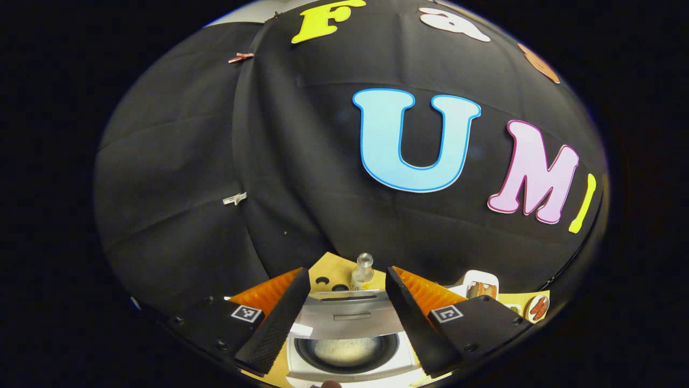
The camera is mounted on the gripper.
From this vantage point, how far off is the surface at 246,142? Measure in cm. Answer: It's roughly 55.0 centimeters from the lens.
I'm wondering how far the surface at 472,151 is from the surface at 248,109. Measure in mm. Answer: I'd say 737 millimeters.
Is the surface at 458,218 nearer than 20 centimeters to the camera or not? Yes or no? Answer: No.
